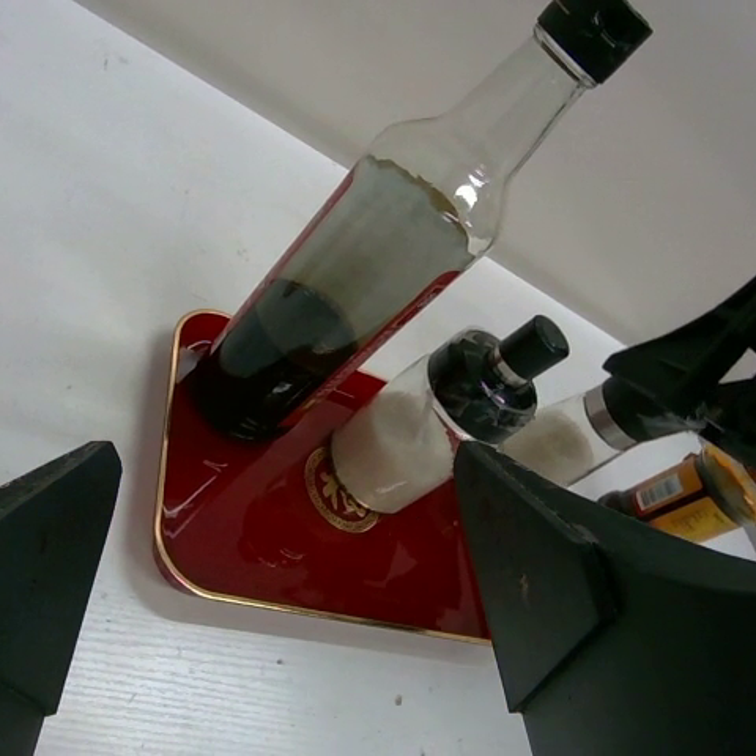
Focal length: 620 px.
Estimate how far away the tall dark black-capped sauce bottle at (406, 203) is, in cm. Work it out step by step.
Actual span ≈ 6.0 cm
Opposite edges: (357, 164), (476, 259)
Apparent span = √((476 − 357)² + (259 − 164)²) = 152 px
Depth = focal length × actual span / apparent span = 620 × 6.0 / 152 = 24.5 cm
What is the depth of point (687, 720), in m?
0.06
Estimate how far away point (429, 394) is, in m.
0.31
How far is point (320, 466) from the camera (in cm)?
36.2
